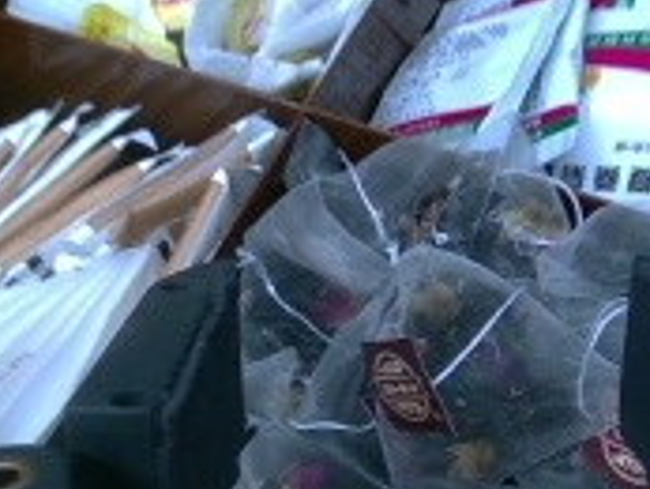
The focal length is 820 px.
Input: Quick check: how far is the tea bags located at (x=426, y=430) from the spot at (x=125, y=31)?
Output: Approx. 0.158 m.
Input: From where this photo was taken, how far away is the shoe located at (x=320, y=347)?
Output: Not visible.
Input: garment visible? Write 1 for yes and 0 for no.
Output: 0
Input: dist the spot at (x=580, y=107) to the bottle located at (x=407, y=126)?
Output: Not in frame.
